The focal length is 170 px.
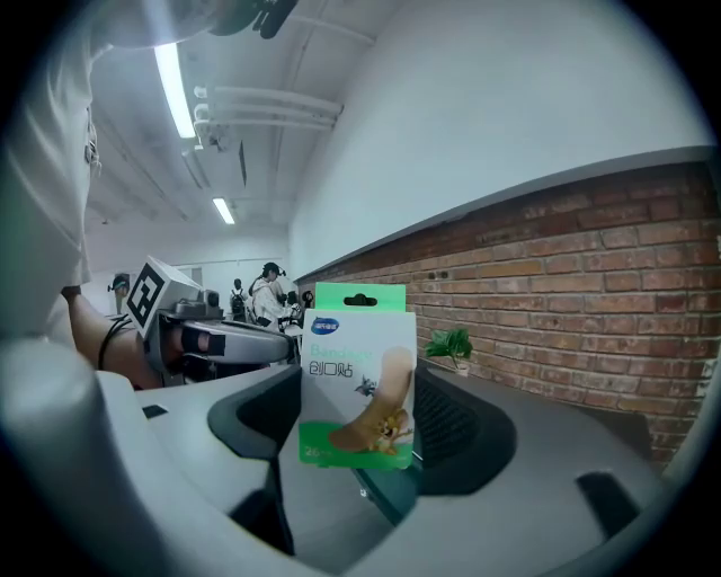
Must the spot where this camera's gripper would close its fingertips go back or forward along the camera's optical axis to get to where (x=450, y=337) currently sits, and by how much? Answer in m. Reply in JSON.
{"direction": "forward", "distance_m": 0.380}

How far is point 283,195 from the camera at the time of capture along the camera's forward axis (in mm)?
3146

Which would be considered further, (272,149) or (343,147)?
(272,149)

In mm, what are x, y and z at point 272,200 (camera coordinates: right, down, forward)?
(-1917, -1822, 3211)

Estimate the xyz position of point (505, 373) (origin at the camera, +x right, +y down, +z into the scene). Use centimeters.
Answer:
(54.2, 33.6, 47.7)

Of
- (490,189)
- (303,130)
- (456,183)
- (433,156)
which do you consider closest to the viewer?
(490,189)

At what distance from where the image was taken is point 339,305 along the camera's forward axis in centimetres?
10.6

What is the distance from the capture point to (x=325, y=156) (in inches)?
62.58

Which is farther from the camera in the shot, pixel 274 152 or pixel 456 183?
pixel 274 152

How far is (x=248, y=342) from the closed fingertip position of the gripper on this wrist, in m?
0.097

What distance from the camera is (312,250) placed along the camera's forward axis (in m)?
2.187

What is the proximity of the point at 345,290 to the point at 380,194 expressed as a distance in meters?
0.907

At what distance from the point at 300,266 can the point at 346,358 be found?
3185 millimetres

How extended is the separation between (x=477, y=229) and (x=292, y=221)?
3.875 m

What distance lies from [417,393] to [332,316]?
6.4cm

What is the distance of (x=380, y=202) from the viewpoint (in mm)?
870

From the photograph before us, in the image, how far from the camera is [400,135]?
663mm

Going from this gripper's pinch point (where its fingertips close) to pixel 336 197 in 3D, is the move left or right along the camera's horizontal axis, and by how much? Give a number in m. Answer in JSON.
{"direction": "left", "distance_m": 0.208}

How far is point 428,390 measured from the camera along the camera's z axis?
0.229 ft

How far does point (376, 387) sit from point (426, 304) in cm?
80.8

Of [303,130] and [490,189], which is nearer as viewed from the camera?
[490,189]

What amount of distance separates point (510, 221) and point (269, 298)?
1.935m

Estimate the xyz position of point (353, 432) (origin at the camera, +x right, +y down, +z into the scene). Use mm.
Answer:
(-4, 85, 79)

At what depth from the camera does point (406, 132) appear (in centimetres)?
62.9

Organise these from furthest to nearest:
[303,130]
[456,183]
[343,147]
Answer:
[303,130], [343,147], [456,183]

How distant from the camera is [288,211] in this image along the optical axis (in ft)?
12.662

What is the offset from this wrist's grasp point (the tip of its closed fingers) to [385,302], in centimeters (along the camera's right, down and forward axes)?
(2.3, -4.1, 0.0)
